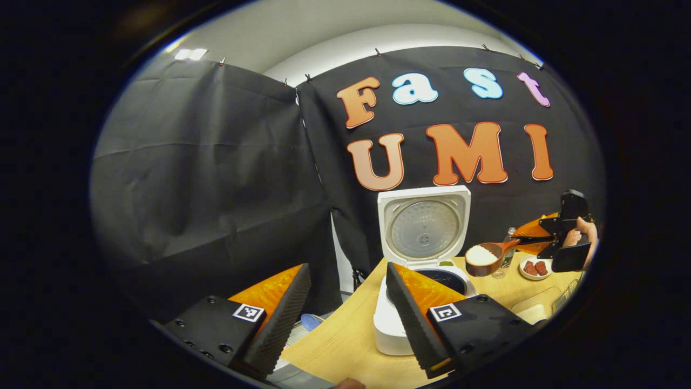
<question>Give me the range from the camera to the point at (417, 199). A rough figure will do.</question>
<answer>39 centimetres.</answer>
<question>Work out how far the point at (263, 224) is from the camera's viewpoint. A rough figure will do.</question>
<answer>67 centimetres.</answer>
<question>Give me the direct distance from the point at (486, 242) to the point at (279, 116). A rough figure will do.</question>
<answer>134 centimetres.</answer>
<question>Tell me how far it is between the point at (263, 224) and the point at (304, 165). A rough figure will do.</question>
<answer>49 centimetres.</answer>
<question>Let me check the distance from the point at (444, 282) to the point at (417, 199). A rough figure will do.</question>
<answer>29 centimetres.</answer>
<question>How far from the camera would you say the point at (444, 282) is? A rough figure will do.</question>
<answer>37 centimetres.</answer>
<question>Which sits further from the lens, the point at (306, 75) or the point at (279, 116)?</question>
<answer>The point at (306, 75).</answer>
